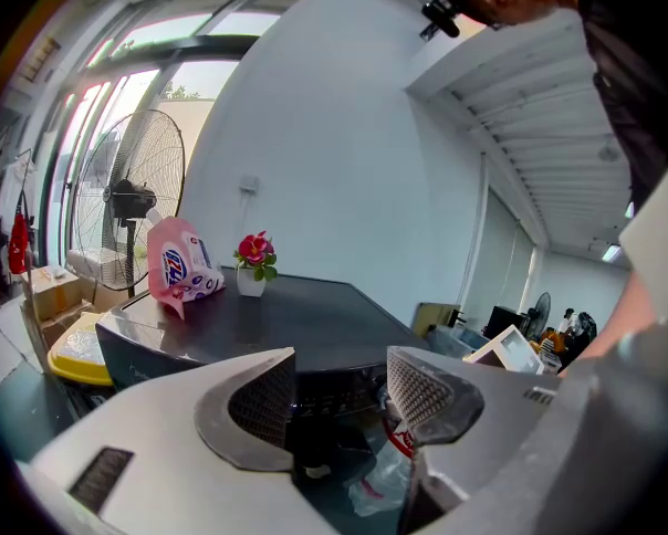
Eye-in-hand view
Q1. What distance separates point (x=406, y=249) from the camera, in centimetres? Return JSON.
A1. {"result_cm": 114.4}

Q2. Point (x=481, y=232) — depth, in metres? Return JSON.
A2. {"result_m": 1.383}

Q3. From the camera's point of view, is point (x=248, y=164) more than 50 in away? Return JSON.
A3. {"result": false}

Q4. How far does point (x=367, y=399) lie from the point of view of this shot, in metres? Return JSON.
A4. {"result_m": 0.222}

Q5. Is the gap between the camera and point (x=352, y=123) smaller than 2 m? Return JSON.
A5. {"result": true}

